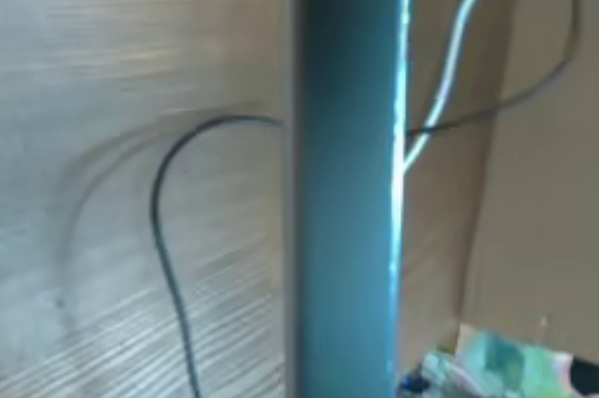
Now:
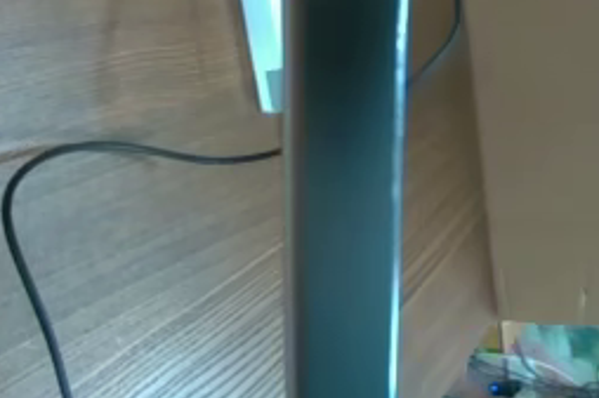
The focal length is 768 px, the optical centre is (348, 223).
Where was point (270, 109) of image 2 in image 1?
hidden
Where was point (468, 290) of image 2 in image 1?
[441, 291]
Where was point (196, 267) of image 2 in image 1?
[246, 217]
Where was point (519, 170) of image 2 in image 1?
[519, 191]
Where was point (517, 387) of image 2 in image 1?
[426, 385]
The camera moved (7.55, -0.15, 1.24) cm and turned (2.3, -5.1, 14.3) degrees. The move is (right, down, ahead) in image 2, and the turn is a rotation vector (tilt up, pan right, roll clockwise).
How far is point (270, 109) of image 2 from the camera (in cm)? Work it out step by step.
Same point in image 1: hidden, so can't triangulate
Depth ≈ 53.1 cm
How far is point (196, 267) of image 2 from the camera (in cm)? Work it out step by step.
Same point in image 1: (246, 217)
Lens distortion: small
Without the rotation = (246, 217) rotated by (-2.3, 5.1, -14.3) degrees = (320, 264)
Disparity in x = 320 - 196 = 124 px
Pixels from centre = 320 - 348 = -28 px
Depth = (focal length * move right - pixels from centre * move ahead) / disparity = (768 * 7.55 - (-28) * 1.24) / 124 = (5798.4 - (-34.72)) / 124 = 5833.12 / 124 = 47.0 cm
